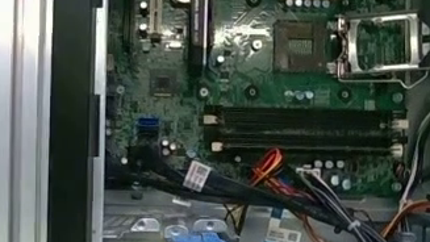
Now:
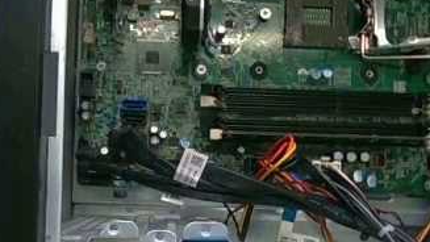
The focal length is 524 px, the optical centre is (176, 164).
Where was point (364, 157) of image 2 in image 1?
[340, 164]
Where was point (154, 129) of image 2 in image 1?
[165, 142]
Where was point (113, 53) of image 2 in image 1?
[130, 78]
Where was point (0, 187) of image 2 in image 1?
[59, 194]
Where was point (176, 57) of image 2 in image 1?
[183, 81]
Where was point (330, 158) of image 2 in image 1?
[311, 166]
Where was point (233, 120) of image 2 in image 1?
[230, 134]
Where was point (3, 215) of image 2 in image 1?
[61, 215]
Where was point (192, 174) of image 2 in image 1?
[198, 181]
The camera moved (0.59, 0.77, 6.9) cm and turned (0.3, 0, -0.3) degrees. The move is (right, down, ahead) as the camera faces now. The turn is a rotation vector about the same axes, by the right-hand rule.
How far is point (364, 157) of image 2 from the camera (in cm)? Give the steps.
In image 1: (340, 164)
Lens distortion: small
Corrected for the turn = (340, 164) rotated by (-0.3, 0, 0.3) degrees = (340, 168)
Parallax in x = 340 - 364 = -24 px
Pixels from centre = 340 - 176 = 164 px
Depth = (focal length × move right - pixels from centre × move ahead) / parallax = (524 × 0.59 - 164 × 6.9) / (-24) = (309.16 - 1131.6) / (-24) = -822.44 / (-24) = 34.3 cm
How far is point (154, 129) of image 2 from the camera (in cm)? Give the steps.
In image 1: (165, 142)
Lens distortion: small
Corrected for the turn = (165, 142) rotated by (-0.3, 0, 0.3) degrees = (165, 145)
Parallax in y = 145 - 129 = 16 px
Pixels from centre = 145 - 164 = -19 px
Depth = (focal length × move down - pixels from centre × move ahead) / parallax = (524 × 0.77 - (-19) × 6.9) / 16 = (403.48 - (-131.1)) / 16 = 534.58 / 16 = 33.4 cm
